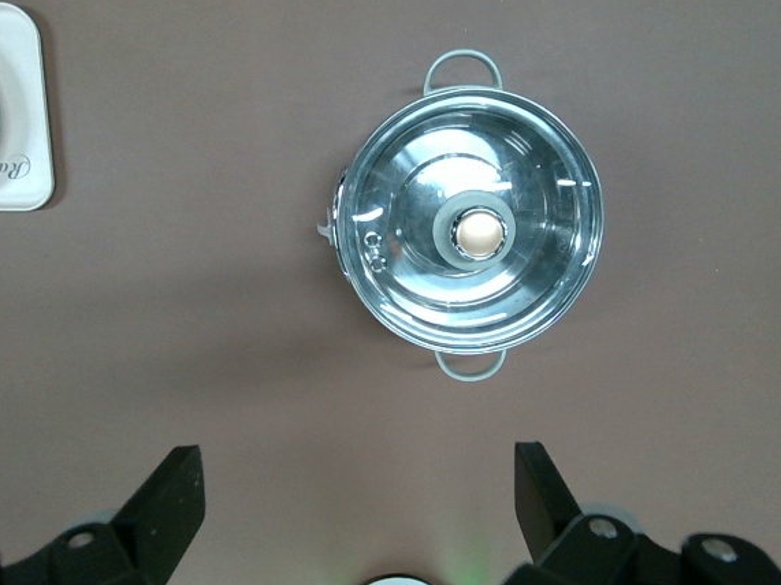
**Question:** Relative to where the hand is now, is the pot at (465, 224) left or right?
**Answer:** Right.

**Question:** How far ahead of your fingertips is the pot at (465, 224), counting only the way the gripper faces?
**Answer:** 274 millimetres.

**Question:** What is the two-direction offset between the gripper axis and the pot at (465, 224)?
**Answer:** Right 71 millimetres, up 57 millimetres.

